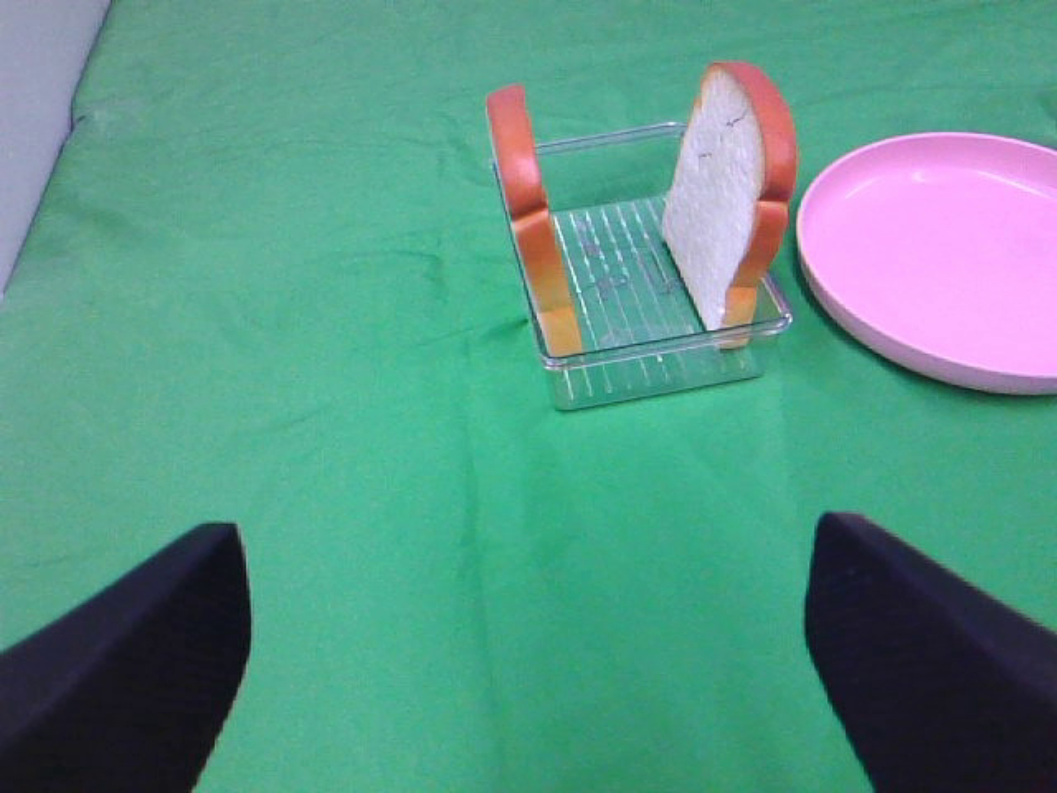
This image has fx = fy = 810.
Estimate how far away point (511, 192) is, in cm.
39.1
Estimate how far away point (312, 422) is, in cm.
45.9
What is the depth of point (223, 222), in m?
0.585
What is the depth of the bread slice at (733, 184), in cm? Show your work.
Real size ≈ 13.7 cm
Edges: (699, 314), (764, 73)
Size in pixels = √((764 − 699)² + (314 − 73)²) = 250 px
Depth = focal length × real size ÷ size in pixels = 810 × 13.7 ÷ 250 = 44.4 cm
